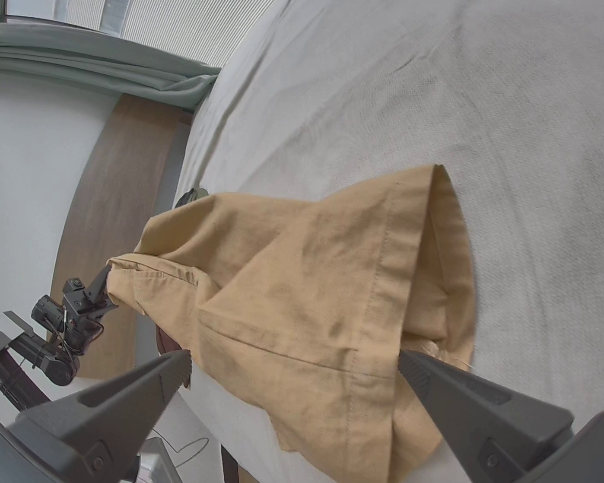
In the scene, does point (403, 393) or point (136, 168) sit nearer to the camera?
point (403, 393)

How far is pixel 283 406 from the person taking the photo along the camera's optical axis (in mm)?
100

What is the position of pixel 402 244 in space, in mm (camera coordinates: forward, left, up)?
(111, -52, -1)

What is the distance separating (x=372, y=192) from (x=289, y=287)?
72 millimetres

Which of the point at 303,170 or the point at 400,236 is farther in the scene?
the point at 303,170

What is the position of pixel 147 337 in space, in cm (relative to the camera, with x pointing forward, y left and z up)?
(80.7, 67.0, -42.2)

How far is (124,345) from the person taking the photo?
28.01 inches

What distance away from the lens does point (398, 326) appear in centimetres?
10.3

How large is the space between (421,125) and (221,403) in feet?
1.497

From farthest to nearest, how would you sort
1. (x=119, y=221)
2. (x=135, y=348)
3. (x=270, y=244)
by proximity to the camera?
(x=119, y=221)
(x=135, y=348)
(x=270, y=244)

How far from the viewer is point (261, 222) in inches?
6.84

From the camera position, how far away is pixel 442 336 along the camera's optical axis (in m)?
0.111

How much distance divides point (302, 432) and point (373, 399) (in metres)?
0.042

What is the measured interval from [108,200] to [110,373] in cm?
75.3

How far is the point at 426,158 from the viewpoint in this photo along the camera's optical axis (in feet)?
0.461

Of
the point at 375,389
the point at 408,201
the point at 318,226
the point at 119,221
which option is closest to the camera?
the point at 375,389

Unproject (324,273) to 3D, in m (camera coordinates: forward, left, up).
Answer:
(0.124, -0.013, -0.018)

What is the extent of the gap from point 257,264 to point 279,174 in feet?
0.581

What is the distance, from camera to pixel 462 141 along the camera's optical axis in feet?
0.398

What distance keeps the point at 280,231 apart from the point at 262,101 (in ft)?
1.164

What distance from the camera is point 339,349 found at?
0.101 m

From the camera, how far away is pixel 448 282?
11.2 centimetres

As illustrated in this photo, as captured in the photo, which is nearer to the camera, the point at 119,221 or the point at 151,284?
the point at 151,284
